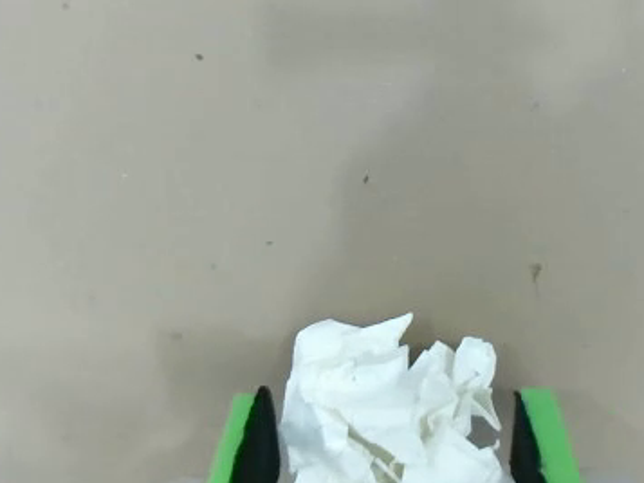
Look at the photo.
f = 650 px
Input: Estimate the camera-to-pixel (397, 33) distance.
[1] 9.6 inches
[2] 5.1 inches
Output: 2
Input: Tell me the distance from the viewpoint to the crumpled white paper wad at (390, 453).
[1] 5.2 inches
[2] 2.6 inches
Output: 1
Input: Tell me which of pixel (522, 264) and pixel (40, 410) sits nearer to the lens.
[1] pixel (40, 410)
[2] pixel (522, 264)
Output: 2
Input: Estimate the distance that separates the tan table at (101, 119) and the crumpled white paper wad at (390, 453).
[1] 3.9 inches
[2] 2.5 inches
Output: 1
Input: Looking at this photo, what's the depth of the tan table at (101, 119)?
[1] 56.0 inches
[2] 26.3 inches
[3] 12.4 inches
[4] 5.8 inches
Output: 4
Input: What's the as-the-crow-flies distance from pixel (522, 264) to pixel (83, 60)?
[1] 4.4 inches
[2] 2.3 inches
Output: 1
